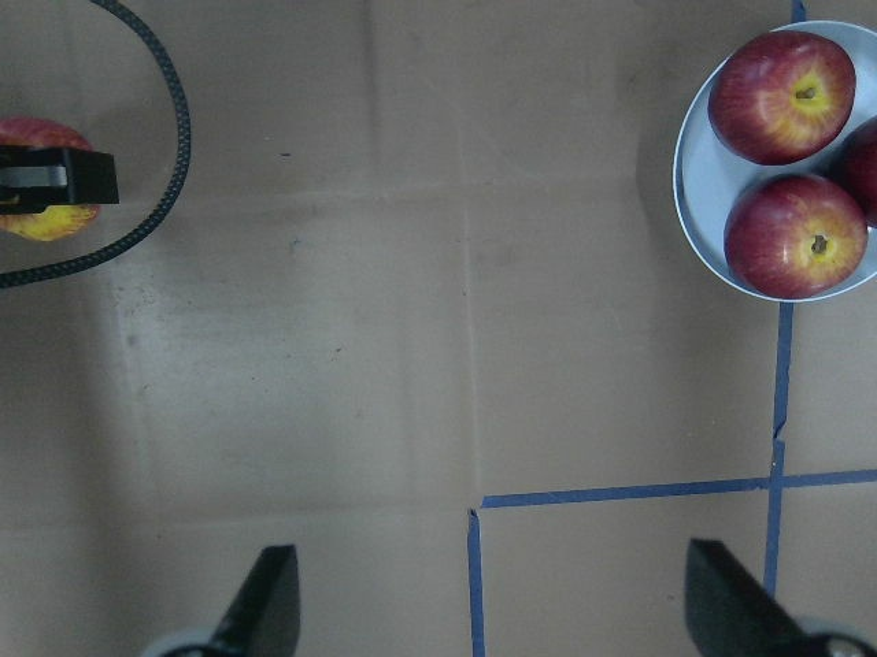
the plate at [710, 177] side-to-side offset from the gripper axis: Right by 17.3 cm
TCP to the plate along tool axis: 29.0 cm
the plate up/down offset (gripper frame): Up by 13.7 cm
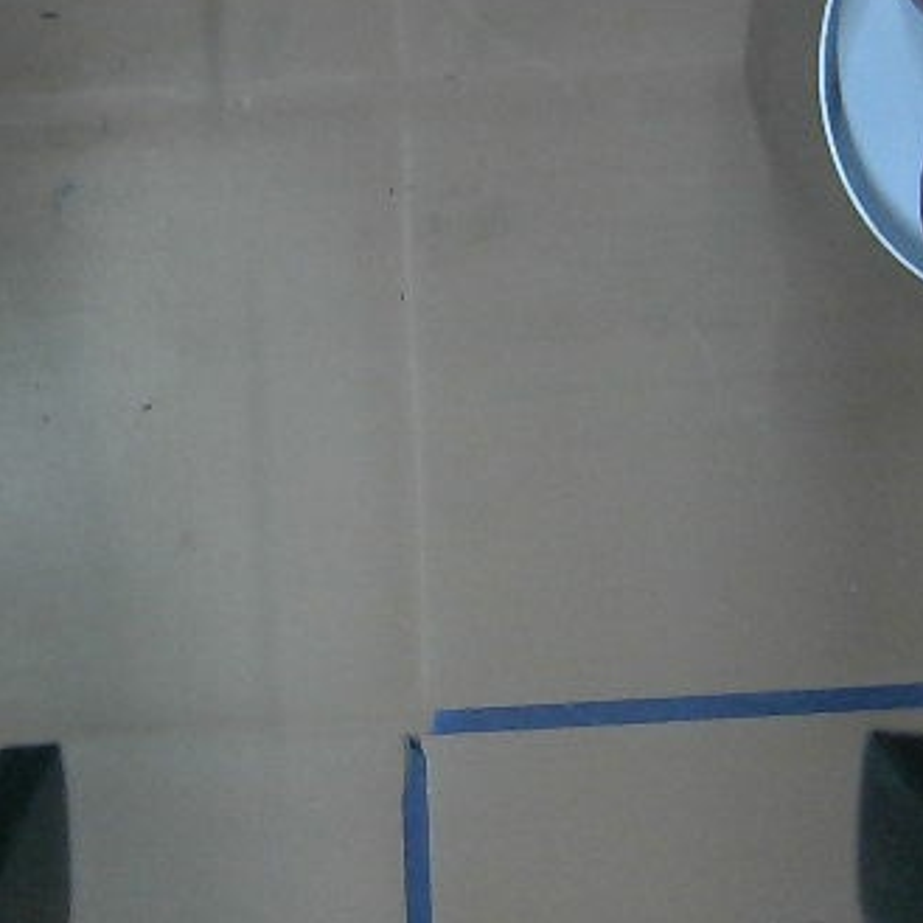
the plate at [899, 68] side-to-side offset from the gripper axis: Right by 17.4 cm
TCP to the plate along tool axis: 30.0 cm
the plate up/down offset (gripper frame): Up by 11.1 cm
